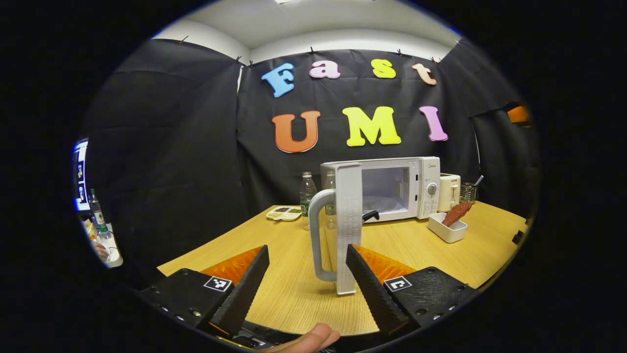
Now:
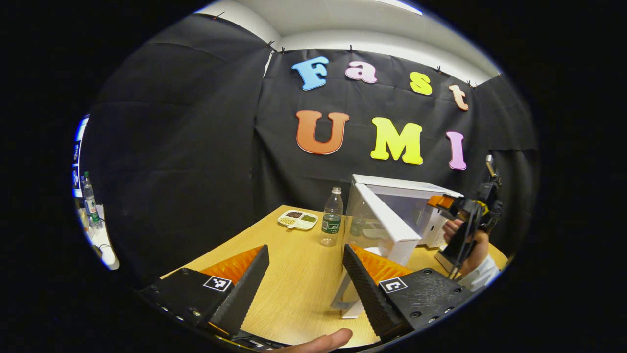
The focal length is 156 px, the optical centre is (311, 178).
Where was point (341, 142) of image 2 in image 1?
[317, 137]
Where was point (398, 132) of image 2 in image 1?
[370, 117]
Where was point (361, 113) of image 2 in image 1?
[331, 107]
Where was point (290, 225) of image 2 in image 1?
[277, 217]
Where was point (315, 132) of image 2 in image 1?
[291, 132]
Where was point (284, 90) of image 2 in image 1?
[258, 100]
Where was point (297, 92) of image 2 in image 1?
[270, 100]
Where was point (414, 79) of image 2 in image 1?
[376, 66]
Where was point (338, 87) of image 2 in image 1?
[306, 87]
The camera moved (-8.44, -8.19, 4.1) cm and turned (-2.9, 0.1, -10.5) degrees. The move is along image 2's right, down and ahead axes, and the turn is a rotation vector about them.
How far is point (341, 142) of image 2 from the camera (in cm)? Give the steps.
Same point in image 1: (317, 137)
Lens distortion: too large to triangulate
Depth ≈ 86.3 cm
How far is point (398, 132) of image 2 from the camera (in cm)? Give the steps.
Same point in image 1: (370, 117)
Lens distortion: too large to triangulate
Depth ≈ 80.9 cm
